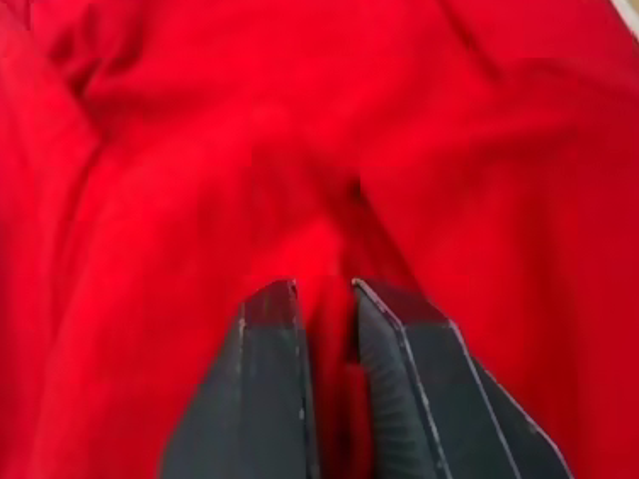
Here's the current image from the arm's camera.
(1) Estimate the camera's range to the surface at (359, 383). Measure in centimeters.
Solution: It's roughly 8.4 centimeters from the lens.
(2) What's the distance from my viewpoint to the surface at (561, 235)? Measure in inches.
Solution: 5.7 inches, roughly.
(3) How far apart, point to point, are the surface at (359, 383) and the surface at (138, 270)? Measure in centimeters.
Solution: Approximately 4.4 centimeters.
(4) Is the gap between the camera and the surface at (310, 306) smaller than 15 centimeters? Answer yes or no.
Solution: Yes.
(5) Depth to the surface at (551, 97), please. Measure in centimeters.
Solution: I'd estimate 17.2 centimeters.
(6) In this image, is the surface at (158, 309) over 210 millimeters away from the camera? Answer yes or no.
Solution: No.
